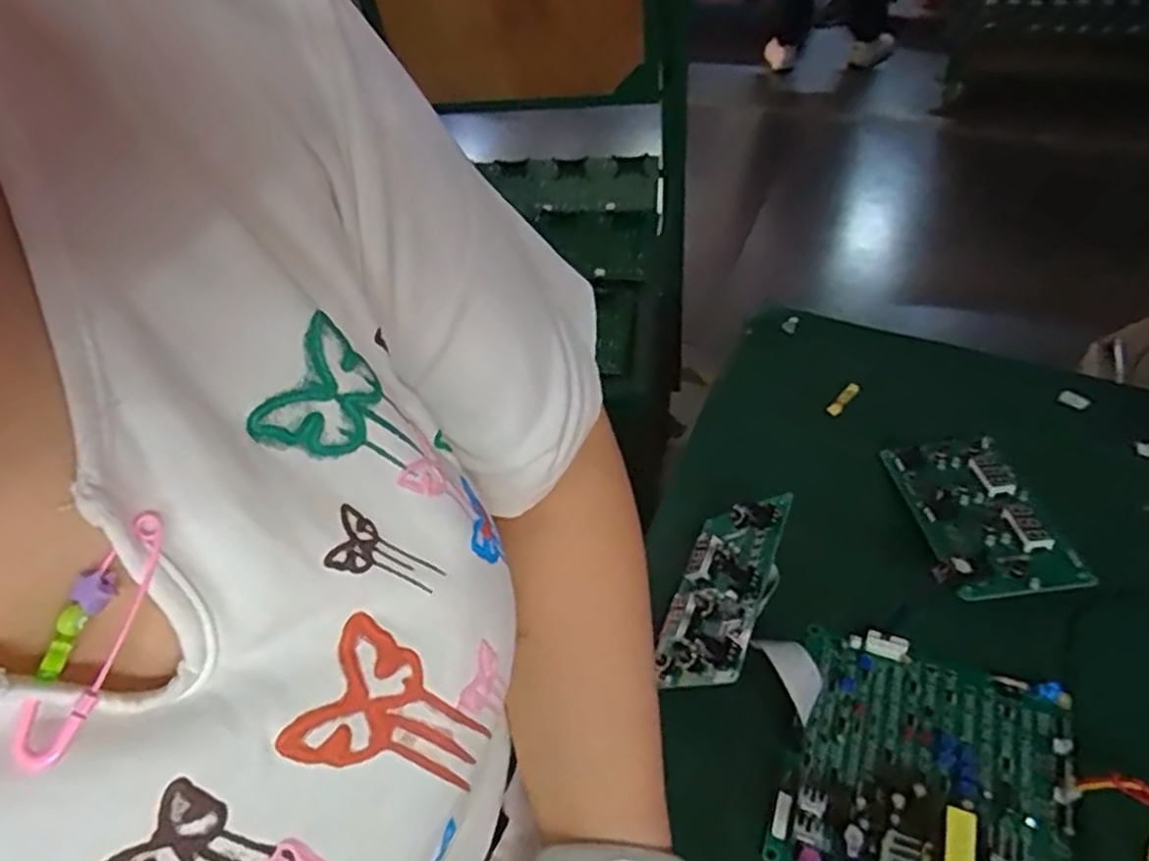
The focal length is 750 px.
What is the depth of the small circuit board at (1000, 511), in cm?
62.0
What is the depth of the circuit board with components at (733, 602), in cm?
58.3
